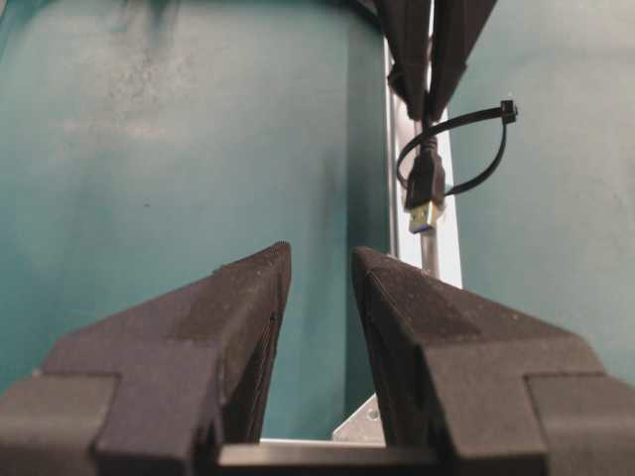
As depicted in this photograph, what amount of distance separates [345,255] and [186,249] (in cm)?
8.3

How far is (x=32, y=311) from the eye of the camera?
1.001 feet

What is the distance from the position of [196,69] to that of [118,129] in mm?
62

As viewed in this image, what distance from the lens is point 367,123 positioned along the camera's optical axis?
14.68 inches

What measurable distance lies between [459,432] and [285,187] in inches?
11.36

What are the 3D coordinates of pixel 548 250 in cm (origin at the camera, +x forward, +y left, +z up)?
(34.2, -13.1, -0.9)

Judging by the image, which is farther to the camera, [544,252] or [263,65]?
[263,65]

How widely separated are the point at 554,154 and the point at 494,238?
0.238ft

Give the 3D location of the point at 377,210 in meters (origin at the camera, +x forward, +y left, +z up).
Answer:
(0.345, -0.039, 0.013)

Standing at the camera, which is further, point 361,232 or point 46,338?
point 361,232

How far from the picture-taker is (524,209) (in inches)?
13.90

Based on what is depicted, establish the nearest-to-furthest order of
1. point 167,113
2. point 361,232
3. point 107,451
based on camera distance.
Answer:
1. point 107,451
2. point 361,232
3. point 167,113

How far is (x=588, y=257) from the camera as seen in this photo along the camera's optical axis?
0.341m

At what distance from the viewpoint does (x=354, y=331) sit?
312mm

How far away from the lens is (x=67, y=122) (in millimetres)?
359

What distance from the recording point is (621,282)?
33.5 cm

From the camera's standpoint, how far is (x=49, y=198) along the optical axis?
335 millimetres

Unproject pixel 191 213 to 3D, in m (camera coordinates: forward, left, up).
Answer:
(0.337, 0.061, 0.011)

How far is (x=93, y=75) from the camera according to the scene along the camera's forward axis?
1.233 ft

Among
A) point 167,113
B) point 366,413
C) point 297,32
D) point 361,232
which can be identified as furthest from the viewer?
point 297,32

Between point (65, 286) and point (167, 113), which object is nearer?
point (65, 286)

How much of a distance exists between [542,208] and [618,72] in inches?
4.91

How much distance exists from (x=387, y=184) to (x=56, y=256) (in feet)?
0.588
